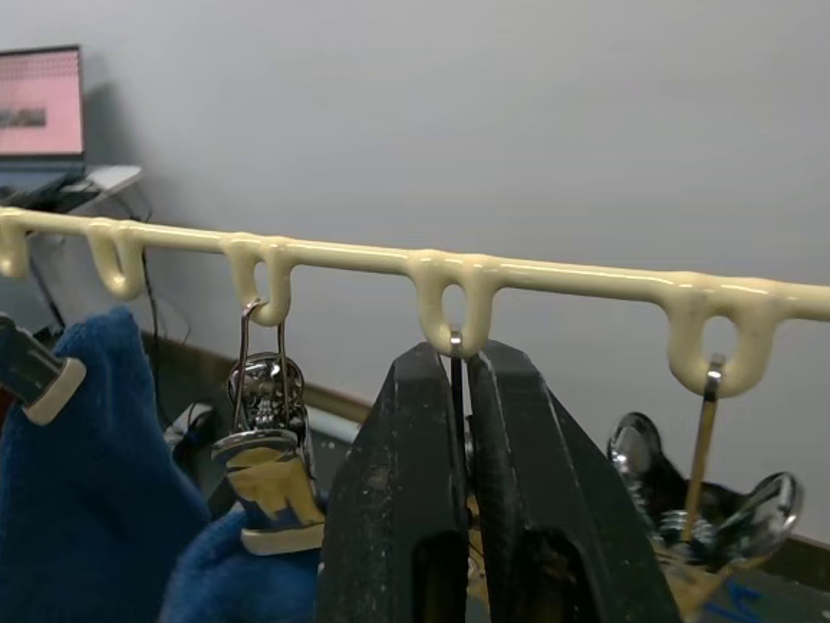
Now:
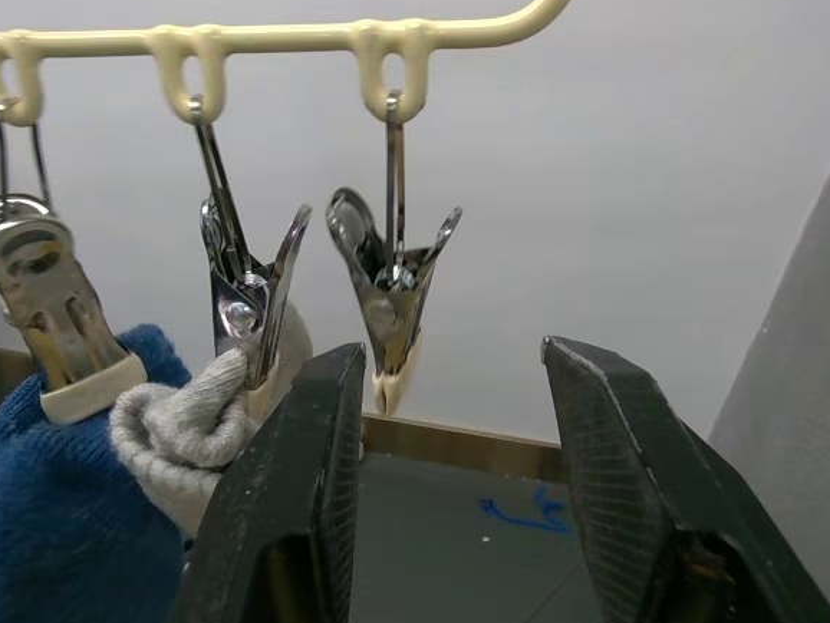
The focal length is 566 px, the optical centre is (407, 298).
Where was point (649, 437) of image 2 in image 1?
on the gripper
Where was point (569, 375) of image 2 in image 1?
on the gripper
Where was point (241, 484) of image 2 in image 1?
on the gripper
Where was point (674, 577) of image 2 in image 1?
on the gripper
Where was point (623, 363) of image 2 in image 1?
on the gripper
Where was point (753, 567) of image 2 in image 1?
on the gripper
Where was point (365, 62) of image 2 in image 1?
moved
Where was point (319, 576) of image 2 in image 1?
on the gripper
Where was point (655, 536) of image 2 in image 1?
on the gripper
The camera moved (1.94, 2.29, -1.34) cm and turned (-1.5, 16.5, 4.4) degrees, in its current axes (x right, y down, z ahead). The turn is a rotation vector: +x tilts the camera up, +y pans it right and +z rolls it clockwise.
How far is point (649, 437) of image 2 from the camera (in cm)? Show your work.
In image 1: it moves with the camera, so can't triangulate
Depth by eye ≈ 7.0 cm
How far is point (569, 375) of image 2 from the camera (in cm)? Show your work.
In image 1: it moves with the camera, so can't triangulate
Depth by eye ≈ 9.4 cm
